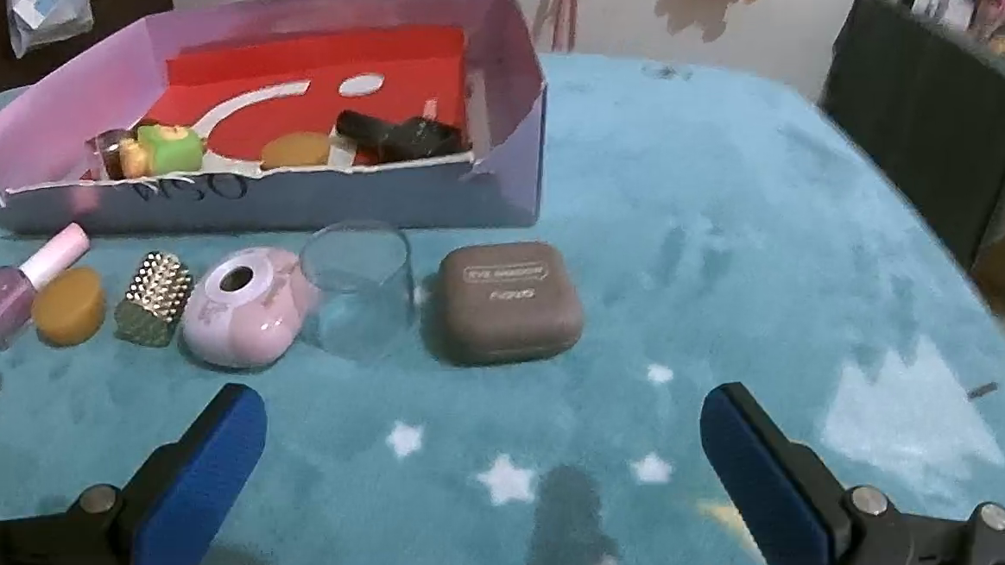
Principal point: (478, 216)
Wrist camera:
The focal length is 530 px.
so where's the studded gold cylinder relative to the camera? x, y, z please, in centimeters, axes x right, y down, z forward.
-12.2, 2.3, 17.2
